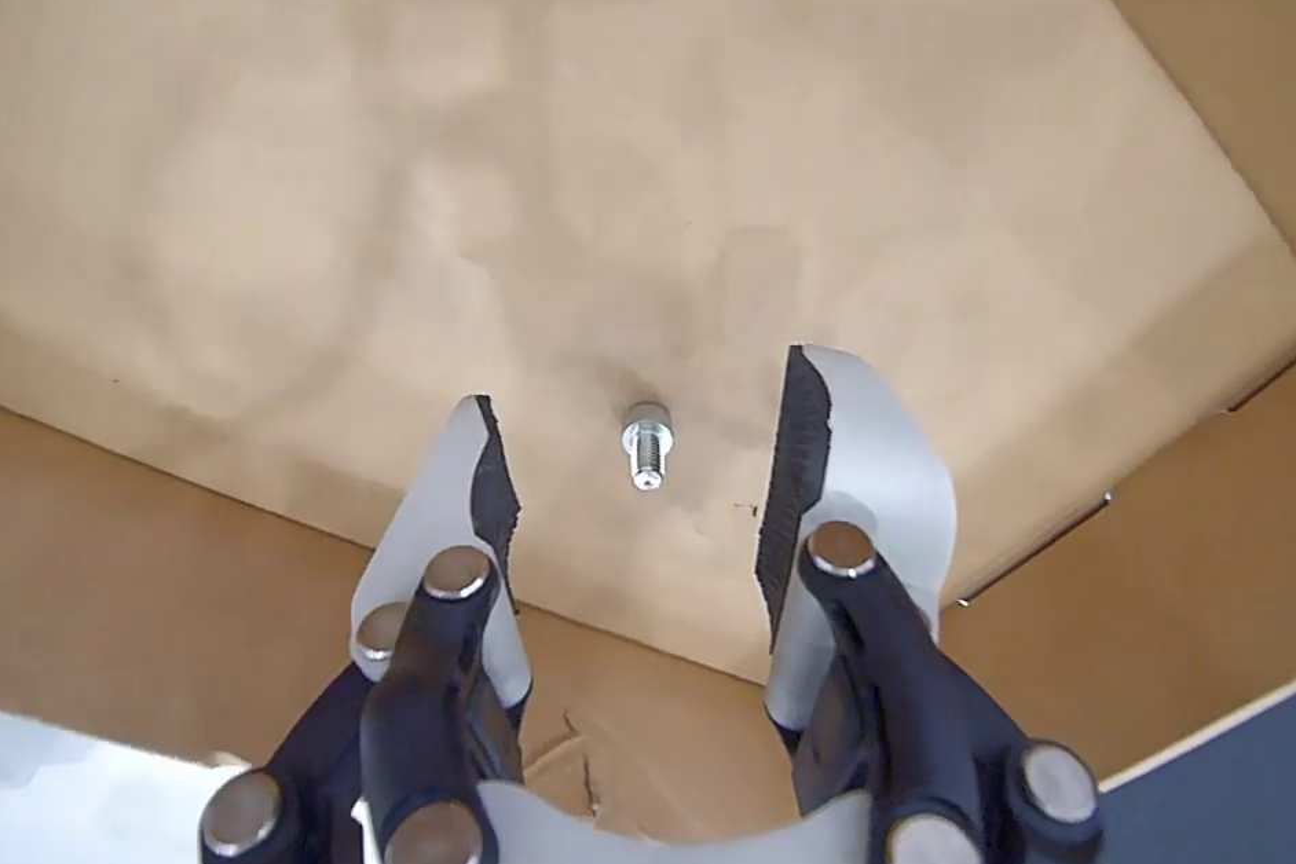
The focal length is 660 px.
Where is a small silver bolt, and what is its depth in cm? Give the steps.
Position in the image: (643, 450)
Edges: (647, 402), (647, 490)
Apparent size = 490 − 402 = 88 px
True size ≈ 2.1 cm
Depth = focal length × true size ÷ apparent size = 660 × 2.1 ÷ 88 = 15.8 cm
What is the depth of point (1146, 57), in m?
0.12
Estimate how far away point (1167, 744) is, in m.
0.15
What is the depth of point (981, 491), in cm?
18.5
